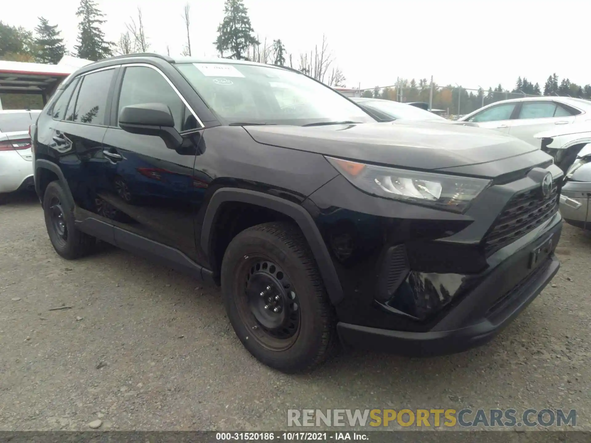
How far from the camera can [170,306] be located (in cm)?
318

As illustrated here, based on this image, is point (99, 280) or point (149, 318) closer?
point (149, 318)

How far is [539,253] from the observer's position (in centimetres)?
213

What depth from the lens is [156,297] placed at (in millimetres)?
3342

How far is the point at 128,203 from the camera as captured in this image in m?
2.97

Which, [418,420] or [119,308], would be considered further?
[119,308]

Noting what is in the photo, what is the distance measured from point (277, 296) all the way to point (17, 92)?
18.1 meters

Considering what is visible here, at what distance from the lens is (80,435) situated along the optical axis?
194 centimetres

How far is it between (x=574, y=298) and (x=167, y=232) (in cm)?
288

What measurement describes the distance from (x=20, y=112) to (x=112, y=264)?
4819 millimetres

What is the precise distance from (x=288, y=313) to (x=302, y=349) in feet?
0.63

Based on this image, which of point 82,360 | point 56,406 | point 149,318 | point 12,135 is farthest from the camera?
point 12,135

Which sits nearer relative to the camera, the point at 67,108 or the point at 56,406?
the point at 56,406

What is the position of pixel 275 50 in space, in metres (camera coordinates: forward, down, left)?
(23.70, -9.42, 1.13)

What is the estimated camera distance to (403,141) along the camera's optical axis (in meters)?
1.98

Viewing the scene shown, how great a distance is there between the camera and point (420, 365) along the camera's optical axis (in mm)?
2396

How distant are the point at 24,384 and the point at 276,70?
274 cm

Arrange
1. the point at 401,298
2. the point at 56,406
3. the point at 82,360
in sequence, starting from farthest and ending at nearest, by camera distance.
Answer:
the point at 82,360
the point at 56,406
the point at 401,298

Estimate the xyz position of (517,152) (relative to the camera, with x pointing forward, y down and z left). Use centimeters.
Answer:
(217, -35, -112)

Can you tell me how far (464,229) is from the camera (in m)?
1.71

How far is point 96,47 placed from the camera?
4375cm

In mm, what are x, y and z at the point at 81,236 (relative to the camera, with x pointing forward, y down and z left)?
(3992, 139, 1987)

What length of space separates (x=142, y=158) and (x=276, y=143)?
1.09 metres
